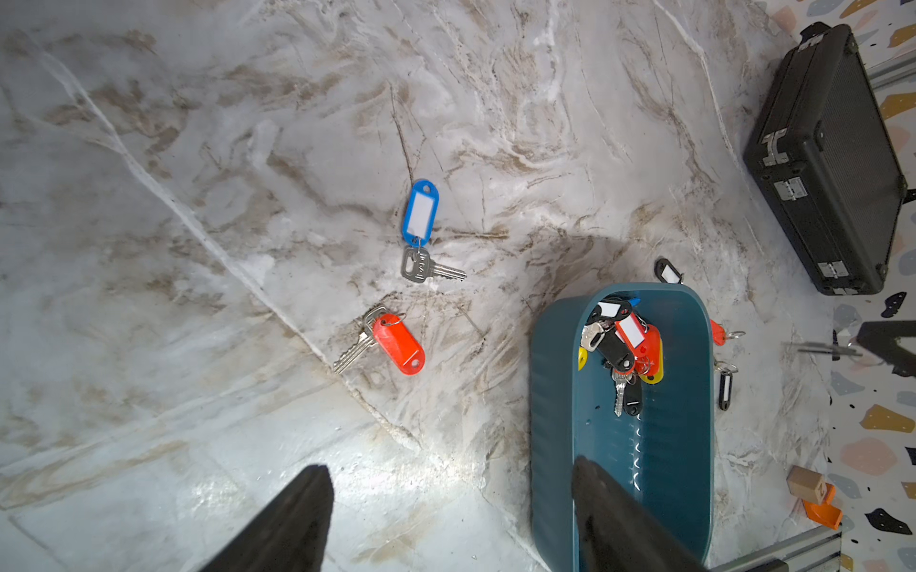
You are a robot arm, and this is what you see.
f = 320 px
Turn the image a quarter turn anticlockwise: which of the blue-tagged key at pixel (424, 195) or the red-tagged key at pixel (392, 334) is then nearer the left-hand edge?
1: the blue-tagged key
2: the red-tagged key
-> 1
If the image were displayed upside down on a monitor, which of the blue-tagged key at pixel (424, 195) or the red-tagged key at pixel (392, 334) would a viewer see further down the screen?
1: the red-tagged key
2: the blue-tagged key
-> 2
